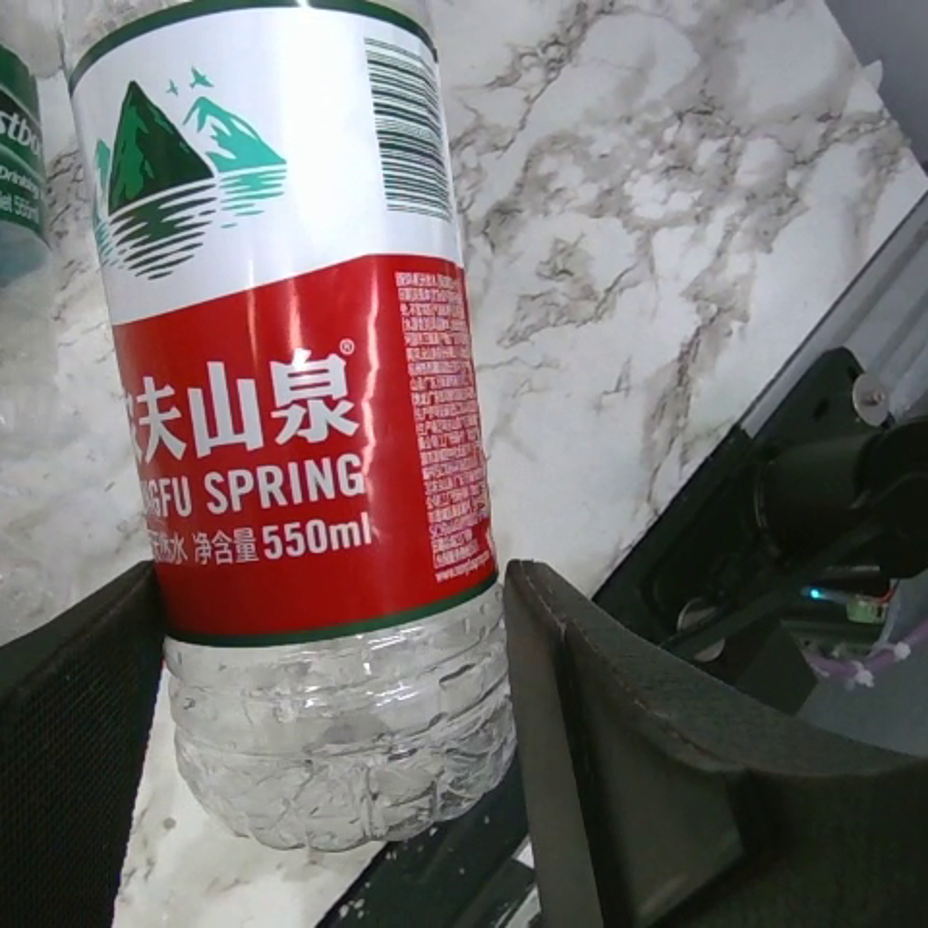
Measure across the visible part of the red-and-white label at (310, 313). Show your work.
Real size ≈ 5.4 cm
Opposite edges: (115, 339), (464, 294)
Size in pixels = √((464 − 115)² + (339 − 294)²) = 352 px
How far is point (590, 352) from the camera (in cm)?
39.5
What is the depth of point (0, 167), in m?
0.243
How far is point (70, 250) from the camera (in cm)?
30.1
